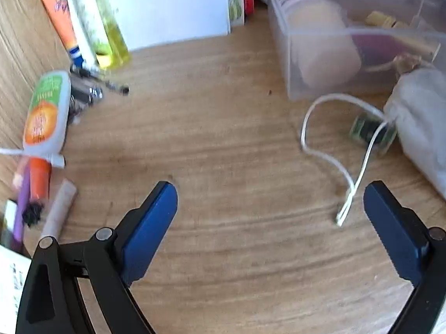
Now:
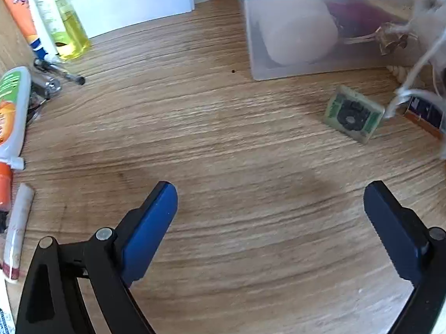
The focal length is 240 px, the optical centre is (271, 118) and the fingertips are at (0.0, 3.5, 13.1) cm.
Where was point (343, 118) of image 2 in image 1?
[365, 135]
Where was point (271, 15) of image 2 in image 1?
[307, 48]
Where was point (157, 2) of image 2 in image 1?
[196, 23]
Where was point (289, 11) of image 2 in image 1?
[322, 44]
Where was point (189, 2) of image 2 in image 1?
[226, 25]
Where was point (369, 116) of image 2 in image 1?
[386, 133]
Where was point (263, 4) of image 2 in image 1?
[301, 39]
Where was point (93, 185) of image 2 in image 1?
[141, 185]
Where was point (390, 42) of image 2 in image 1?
[405, 70]
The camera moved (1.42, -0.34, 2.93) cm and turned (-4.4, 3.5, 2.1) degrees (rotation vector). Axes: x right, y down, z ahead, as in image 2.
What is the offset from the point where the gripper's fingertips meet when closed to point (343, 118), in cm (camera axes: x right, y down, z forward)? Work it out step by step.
Match in image 1: (365, 135)
Lens distortion: small
Corrected for the turn = (365, 135) rotated by (4.4, -3.5, -2.1) degrees = (349, 113)
Shift in x = 349 - 343 = 6 px, too small to triangulate
Estimated depth ≈ 14.7 cm
Right of the camera ≈ 4.6 cm
Down from the camera ≈ 0.0 cm
Offset = (right, down, depth) - fingertips = (4.6, 0.0, 14.7) - (0.0, 3.5, 13.1) = (4.6, -3.5, 1.6) cm
Between the fingers? no
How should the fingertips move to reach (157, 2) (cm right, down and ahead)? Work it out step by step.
Match in image 1: (196, 23)
Lens distortion: too large to triangulate
Estimated depth ≈ 22.5 cm
Right of the camera ≈ -12.8 cm
Down from the camera ≈ -13.0 cm
Offset = (right, down, depth) - fingertips = (-12.8, -13.0, 22.5) - (0.0, 3.5, 13.1) = (-12.8, -16.5, 9.4) cm
Between the fingers? no
